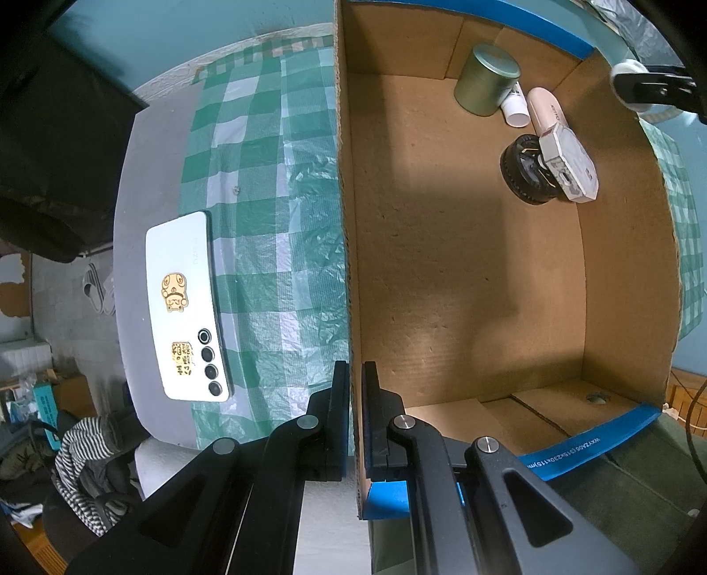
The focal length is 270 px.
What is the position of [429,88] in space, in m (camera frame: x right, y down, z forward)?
(0.071, -0.190, 0.185)

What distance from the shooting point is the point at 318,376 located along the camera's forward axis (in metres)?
0.195

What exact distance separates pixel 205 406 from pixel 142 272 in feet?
0.451

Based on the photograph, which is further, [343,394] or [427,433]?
[343,394]

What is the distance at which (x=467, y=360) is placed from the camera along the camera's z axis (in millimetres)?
190

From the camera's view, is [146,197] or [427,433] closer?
[427,433]

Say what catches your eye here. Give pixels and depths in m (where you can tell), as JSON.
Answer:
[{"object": "brown corrugated cardboard box", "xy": [464, 274], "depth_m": 0.189}, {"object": "round green metal tin", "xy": [486, 78]}]

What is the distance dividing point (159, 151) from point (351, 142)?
7.93 inches

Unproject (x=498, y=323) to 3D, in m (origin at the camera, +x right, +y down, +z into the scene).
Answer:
(0.114, 0.021, 0.189)

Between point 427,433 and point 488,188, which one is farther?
point 488,188

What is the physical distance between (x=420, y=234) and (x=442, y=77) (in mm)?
164

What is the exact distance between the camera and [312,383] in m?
0.195

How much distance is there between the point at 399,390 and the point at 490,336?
0.082 metres

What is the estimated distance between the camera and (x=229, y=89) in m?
0.193

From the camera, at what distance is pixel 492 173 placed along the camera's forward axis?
186 mm

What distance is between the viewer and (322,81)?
0.190 metres

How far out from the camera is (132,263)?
0.653 ft

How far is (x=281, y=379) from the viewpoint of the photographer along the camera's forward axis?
195mm
